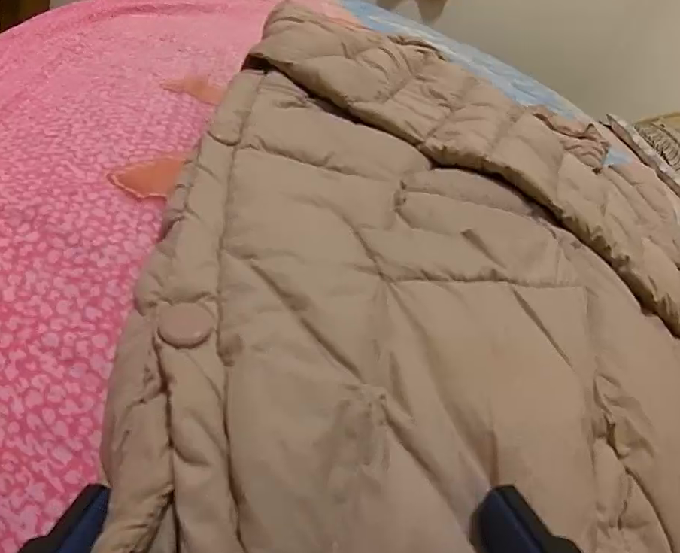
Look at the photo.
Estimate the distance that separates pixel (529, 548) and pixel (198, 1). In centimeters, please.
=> 64.9 centimeters
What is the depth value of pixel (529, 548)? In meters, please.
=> 0.079 meters
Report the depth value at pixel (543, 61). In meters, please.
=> 2.134 meters
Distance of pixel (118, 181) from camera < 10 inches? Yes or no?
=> yes
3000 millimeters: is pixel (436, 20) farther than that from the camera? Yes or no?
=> no
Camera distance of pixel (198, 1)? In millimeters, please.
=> 514 millimeters
